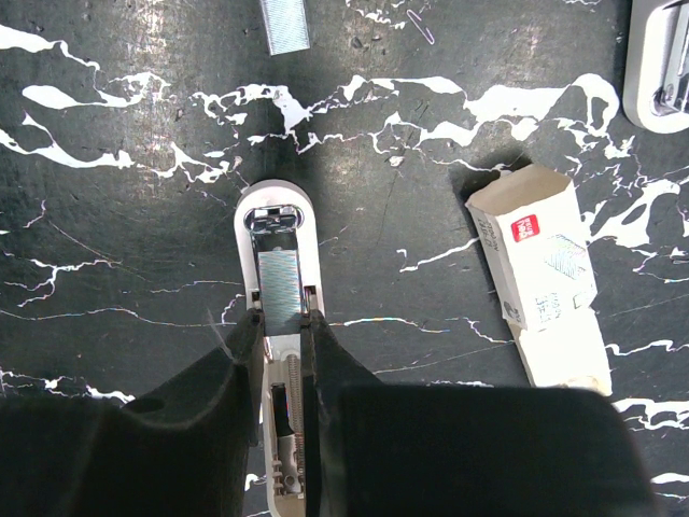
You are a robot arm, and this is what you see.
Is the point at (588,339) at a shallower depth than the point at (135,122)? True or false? false
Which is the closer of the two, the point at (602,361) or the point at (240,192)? point at (240,192)
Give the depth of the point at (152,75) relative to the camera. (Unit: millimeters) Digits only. 136
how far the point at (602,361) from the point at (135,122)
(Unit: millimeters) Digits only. 198
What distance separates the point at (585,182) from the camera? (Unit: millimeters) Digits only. 173
